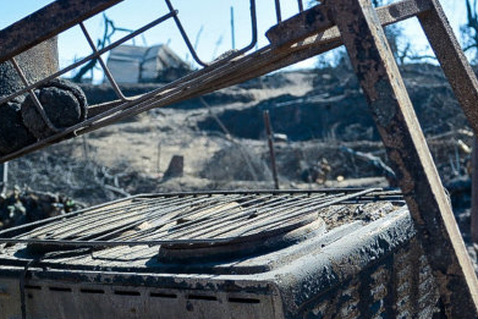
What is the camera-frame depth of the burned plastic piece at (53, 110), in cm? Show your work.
Edge pixels: (22, 123), (84, 93)
Physical size across the line of sight ≈ 30.2 cm
Size in pixels = √((84 - 22)² + (123 - 93)²) = 69 px
Focal length ≈ 650 px
Depth = focal length × physical size / size in pixels = 650 × 30.2 / 69 = 284.5 cm
